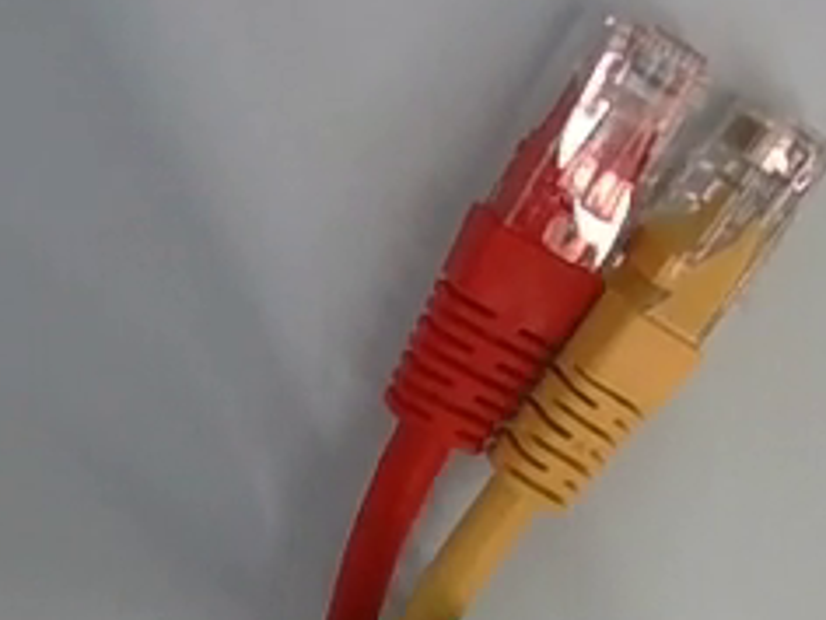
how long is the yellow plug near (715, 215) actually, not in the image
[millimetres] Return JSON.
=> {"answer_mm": 42}
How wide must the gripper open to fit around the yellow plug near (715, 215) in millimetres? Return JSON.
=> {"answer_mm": 11}
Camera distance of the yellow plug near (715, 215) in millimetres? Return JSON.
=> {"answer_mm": 128}
